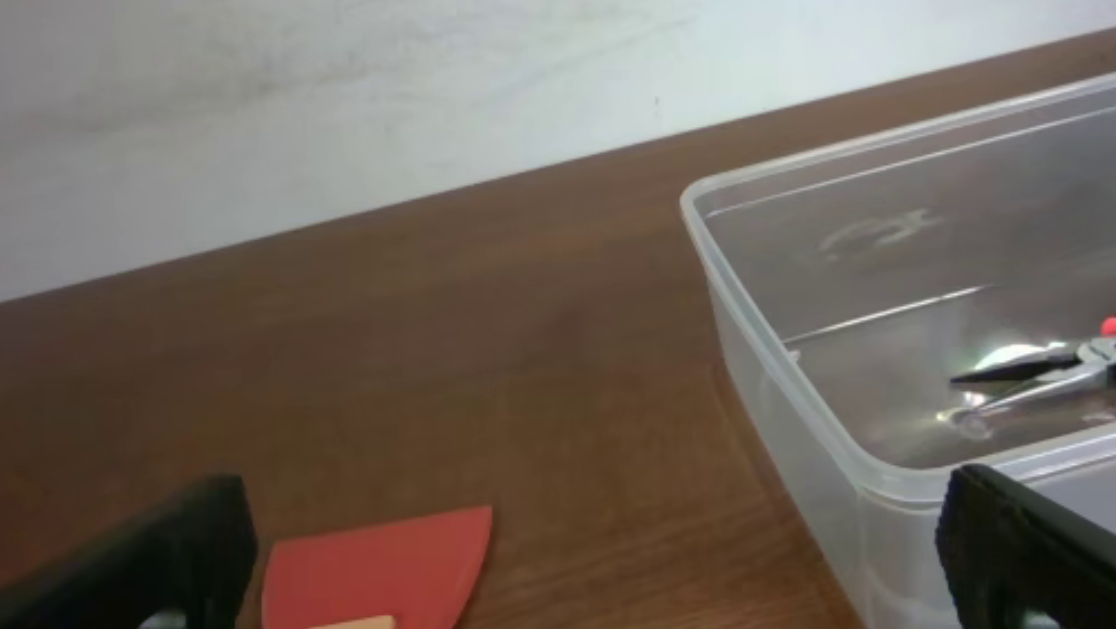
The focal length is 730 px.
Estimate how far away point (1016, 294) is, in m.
0.371
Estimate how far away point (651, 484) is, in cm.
31.3
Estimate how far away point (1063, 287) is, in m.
0.370
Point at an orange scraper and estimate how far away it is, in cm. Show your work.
Location: (392, 571)
Edge pixels: (262, 611), (474, 575)
Span in pixels = √((474 − 262)² + (611 − 575)²) = 215 px
True span ≈ 8.3 cm
Distance = focal length × true span / span in pixels = 730 × 8.3 / 215 = 28.2 cm
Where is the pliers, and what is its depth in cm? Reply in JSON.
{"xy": [1114, 359], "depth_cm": 30.8}
